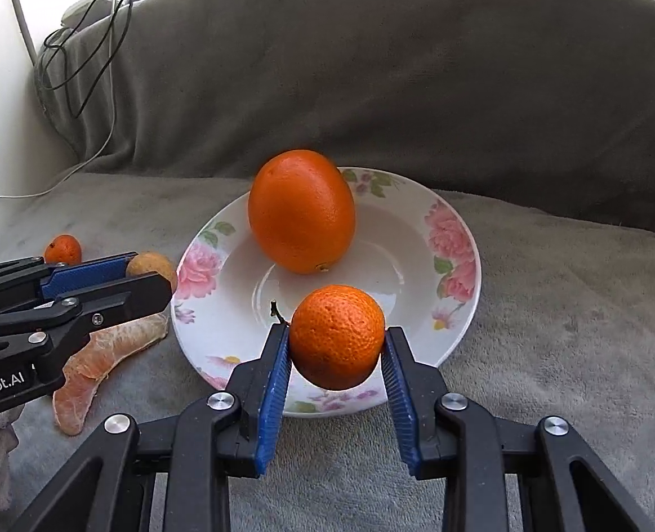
Q1. The point at (513,82) or the point at (559,389), farther from camera?
A1. point at (513,82)

Q2. The point at (200,197) or the point at (245,517), farther from camera?
A2. point at (200,197)

Q3. The point at (91,205) or the point at (423,97), farther from camera?
A3. point at (91,205)

Q4. is the point at (252,445) further away than 0.03 m from cam
A4. Yes.

Q5. From the point at (252,445), how far is the point at (91,205), in metres? Digits only.
A5. 0.39

